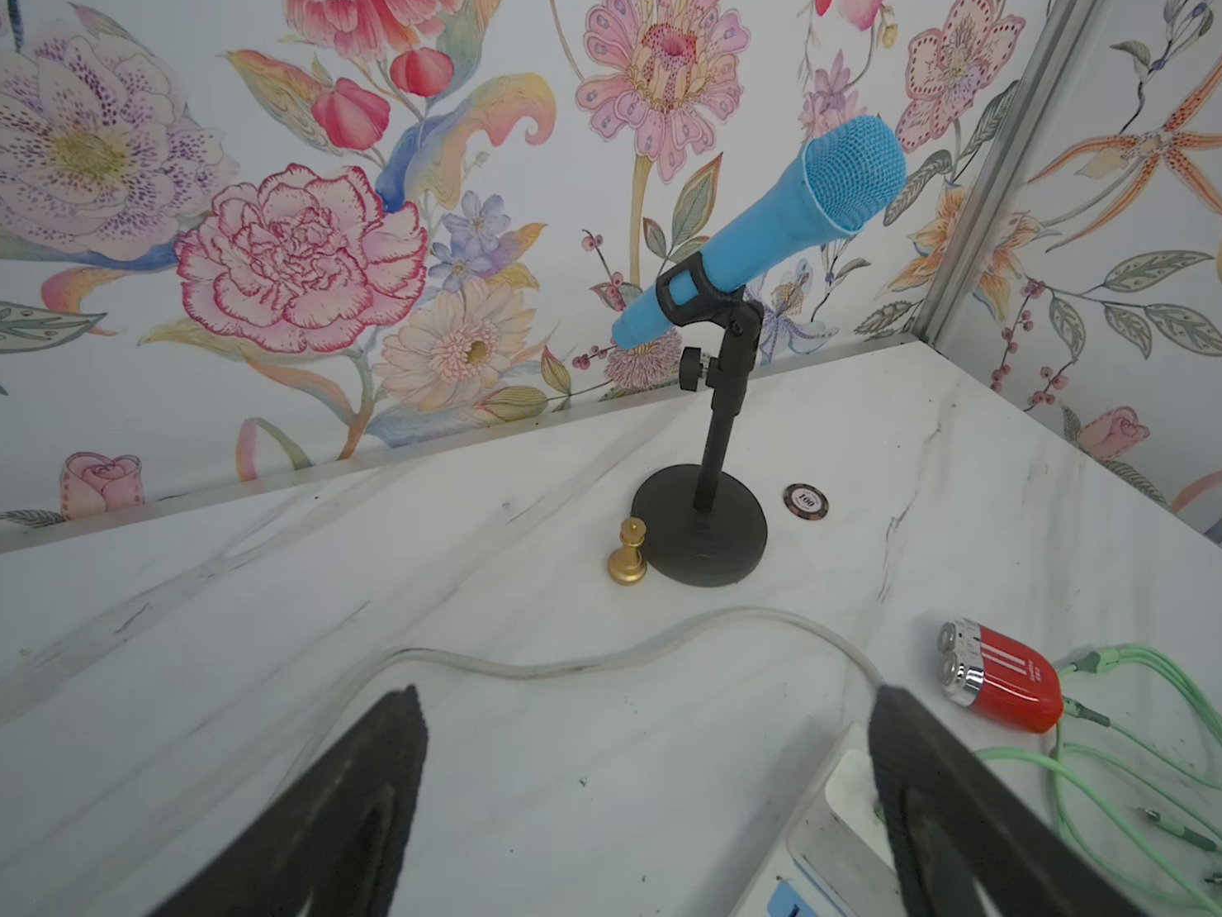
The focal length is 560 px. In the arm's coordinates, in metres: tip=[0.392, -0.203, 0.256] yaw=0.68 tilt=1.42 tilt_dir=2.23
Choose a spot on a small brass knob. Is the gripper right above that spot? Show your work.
Small brass knob: at (627, 563)
Where the gripper would land: below the picture
Error right in the picture: about 0.013 m
Error up in the picture: about 0.217 m
Picture right, in the arm's axes = (cos(yaw), sin(yaw)) = (cos(0.68), sin(0.68)) = (0.778, 0.629)
Picture up, in the arm's axes = (-sin(yaw), cos(yaw)) = (-0.629, 0.778)
Move = error right * picture right + error up * picture up = 0.013 * (0.778, 0.629) + 0.217 * (-0.629, 0.778) = (-0.126, 0.177) m
Goal = tip + move = (0.392, -0.203) + (-0.126, 0.177) = (0.266, -0.026) m
Length of the move = sqrt((-0.126)^2 + 0.177^2) = 0.217 m
Lined up (within 0.02 m)? 0.217 >= 0.02, so no
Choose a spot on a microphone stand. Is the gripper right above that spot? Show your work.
Microphone stand: at (698, 509)
Where the gripper would land: below the picture
Error right in the picture: about 0.066 m
Error up in the picture: about 0.267 m
Picture right, in the arm's axes = (cos(yaw), sin(yaw)) = (cos(0.68), sin(0.68)) = (0.778, 0.629)
Picture up, in the arm's axes = (-sin(yaw), cos(yaw)) = (-0.629, 0.778)
Move = error right * picture right + error up * picture up = 0.066 * (0.778, 0.629) + 0.267 * (-0.629, 0.778) = (-0.117, 0.249) m
Goal = tip + move = (0.392, -0.203) + (-0.117, 0.249) = (0.275, 0.046) m
Length of the move = sqrt((-0.117)^2 + 0.249^2) = 0.275 m
Lined up (within 0.02 m)? 0.275 >= 0.02, so no
